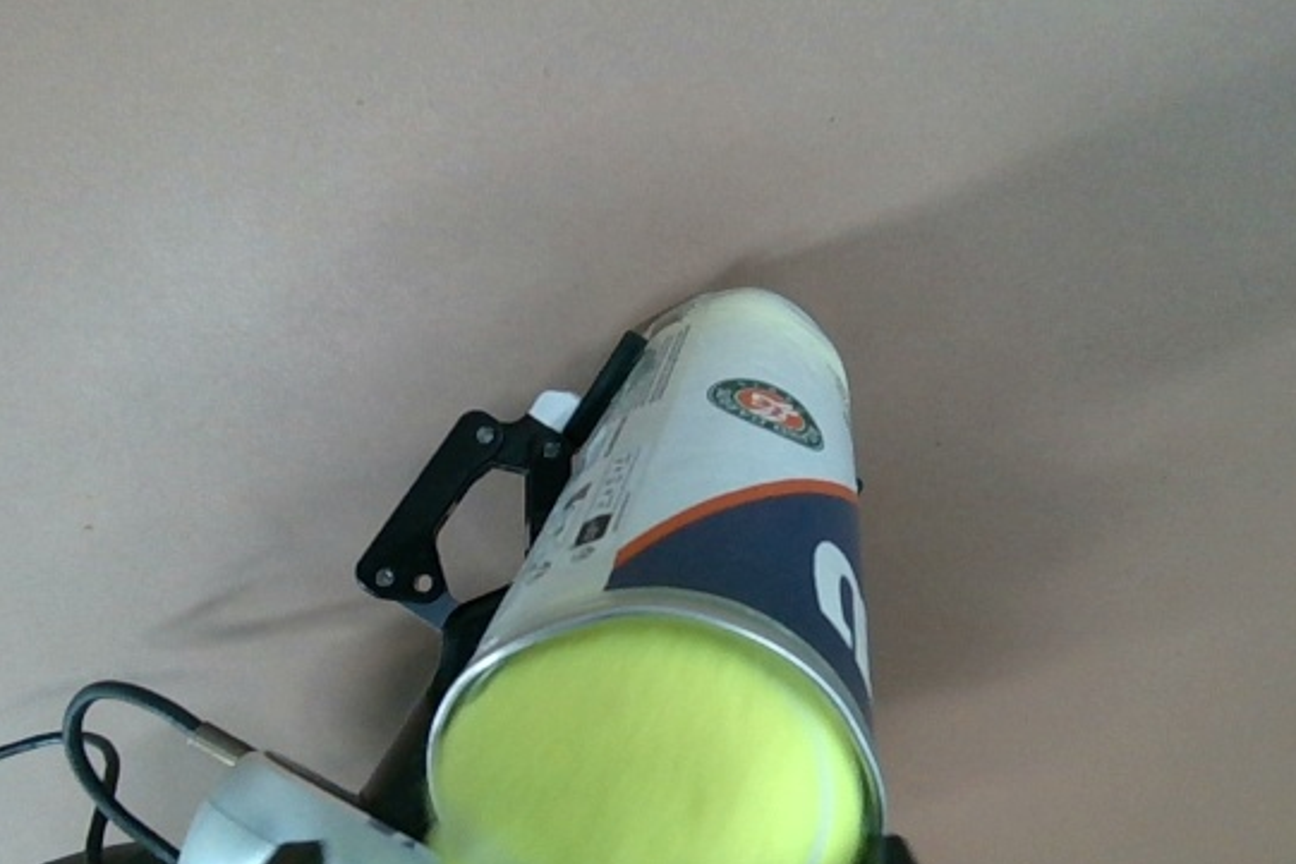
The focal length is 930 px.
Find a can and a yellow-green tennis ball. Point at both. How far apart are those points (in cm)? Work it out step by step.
Can: at (705, 508), depth ~ 16.6 cm
Yellow-green tennis ball: at (645, 783), depth ~ 13.8 cm
Gap in the image plane ~ 4.3 cm
Depth gap = 16.6 - 13.8 = 2.8 cm
Distance = sqrt(gap in the image plane**2 + depth gap**2) = sqrt(4.3**2 + 2.8**2) = 5.1 cm
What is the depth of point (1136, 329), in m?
0.30
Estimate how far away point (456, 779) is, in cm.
14.5
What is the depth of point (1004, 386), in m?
0.32
